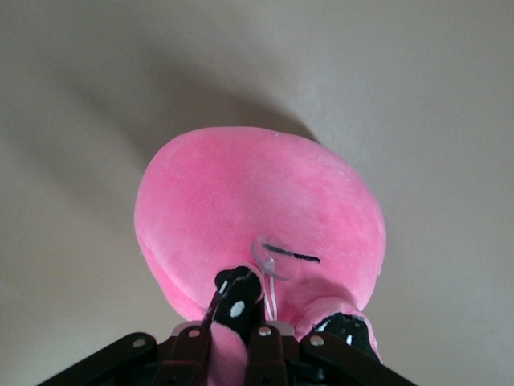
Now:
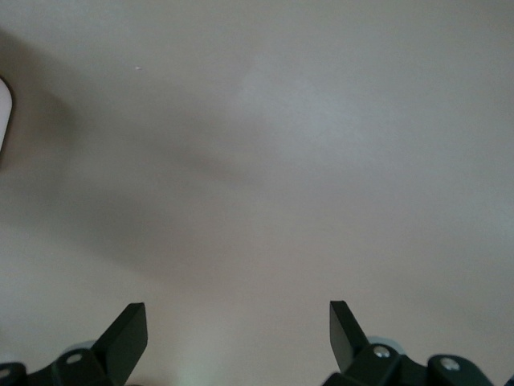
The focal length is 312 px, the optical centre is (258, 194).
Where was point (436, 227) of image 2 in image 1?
[397, 344]
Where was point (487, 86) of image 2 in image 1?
out of view
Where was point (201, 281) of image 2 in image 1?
[63, 304]
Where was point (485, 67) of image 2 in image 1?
out of view
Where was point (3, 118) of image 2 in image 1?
out of view
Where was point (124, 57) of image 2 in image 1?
out of view
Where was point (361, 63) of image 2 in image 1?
[402, 97]
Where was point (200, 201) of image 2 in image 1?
[89, 202]
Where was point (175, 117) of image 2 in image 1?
[81, 62]
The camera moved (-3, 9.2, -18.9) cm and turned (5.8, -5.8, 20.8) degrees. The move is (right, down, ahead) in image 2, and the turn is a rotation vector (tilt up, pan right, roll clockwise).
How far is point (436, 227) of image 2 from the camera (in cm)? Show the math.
Match in image 1: (397, 344)
Lens distortion: small
Corrected for the turn = (397, 344) rotated by (-5.8, 5.8, -20.8) degrees = (501, 322)
Parallax in y = 322 - 227 = 95 px
Pixels from centre = 322 - 194 = 128 px
Depth = (focal length · move down - pixels from centre · move ahead) / parallax = (312 · 9.2 - 128 · (-18.9)) / 95 = (2870.4 - (-2419.2)) / 95 = 5289.6 / 95 = 55.7 cm
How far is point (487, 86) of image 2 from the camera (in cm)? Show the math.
Match in image 1: out of view, so can't triangulate
Estimated depth ≈ 49.2 cm
